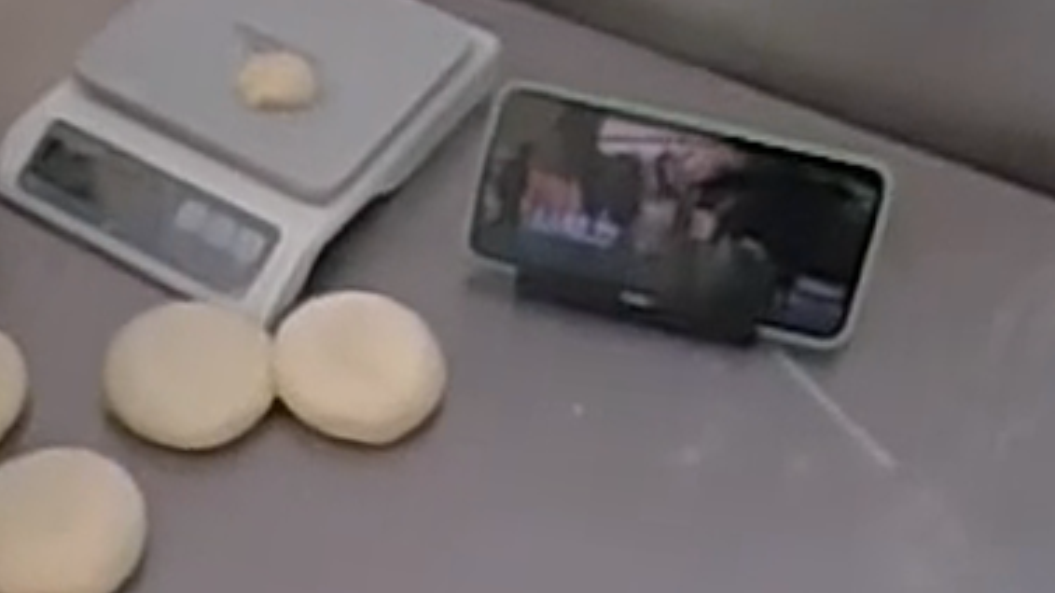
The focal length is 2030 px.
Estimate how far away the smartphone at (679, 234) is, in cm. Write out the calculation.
Opposite edges: (478, 174), (870, 265)
True size parallel to the image plane ≈ 16.5 cm
Size in the image = sqrt((870 - 478)^2 + (265 - 174)^2) = 402 px
Distance from the camera = focal length * true size / size in the image = 2030 * 16.5 / 402 = 83.3 cm
